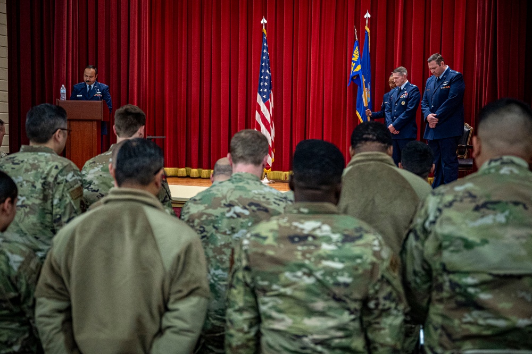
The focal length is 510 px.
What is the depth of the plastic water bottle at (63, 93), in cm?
739.1
